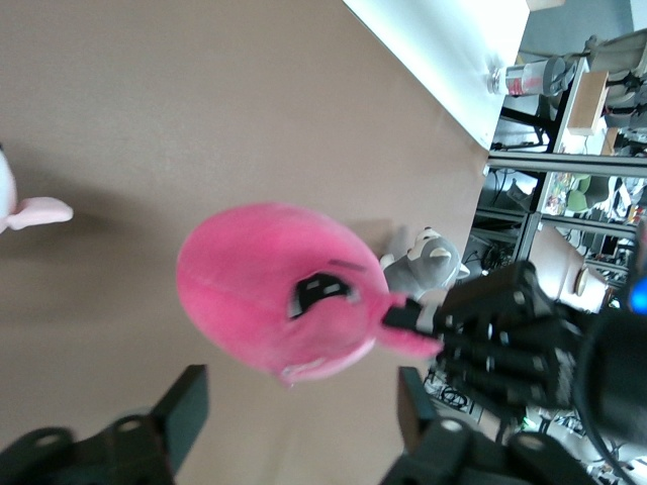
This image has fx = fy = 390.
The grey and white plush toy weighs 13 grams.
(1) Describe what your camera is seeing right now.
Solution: A bright pink plush toy is by a black robotic gripper above a tan surface, with a grey and white plush toy behind it, part of another item at the left edge, and a cluttered room on the right.
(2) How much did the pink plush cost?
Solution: I can't tell its price from the photo.
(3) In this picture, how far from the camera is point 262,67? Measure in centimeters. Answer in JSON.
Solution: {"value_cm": 56.9}
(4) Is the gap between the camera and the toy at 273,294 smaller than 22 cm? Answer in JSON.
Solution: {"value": false}
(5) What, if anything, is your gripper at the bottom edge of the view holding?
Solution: Nothing, its jaws look empty.
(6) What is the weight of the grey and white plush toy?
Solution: It weighs 13 grams.
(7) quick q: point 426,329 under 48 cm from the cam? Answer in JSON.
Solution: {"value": true}
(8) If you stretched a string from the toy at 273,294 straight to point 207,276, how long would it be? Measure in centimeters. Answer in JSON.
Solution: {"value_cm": 5.7}
